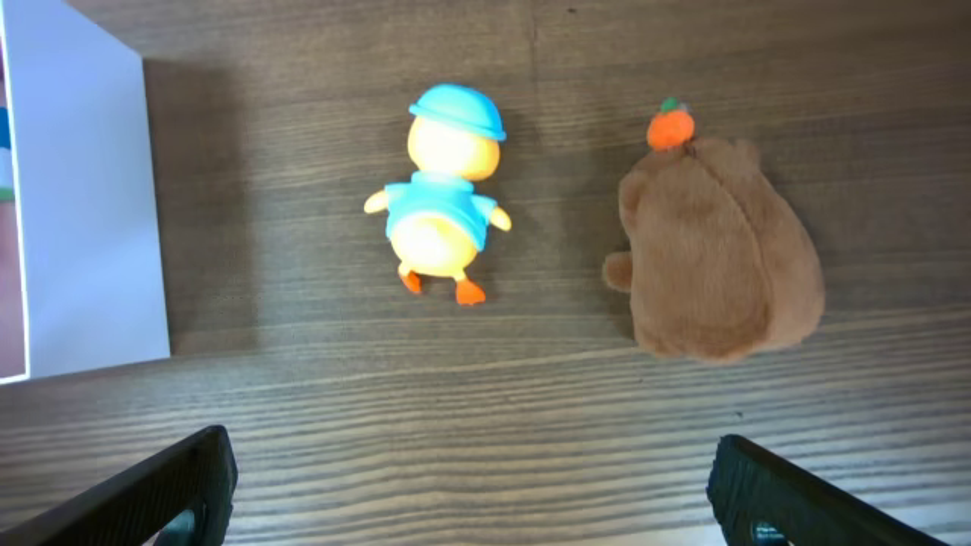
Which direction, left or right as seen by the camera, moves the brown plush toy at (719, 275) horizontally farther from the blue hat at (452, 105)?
right
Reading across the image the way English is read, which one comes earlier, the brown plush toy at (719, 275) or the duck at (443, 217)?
the duck
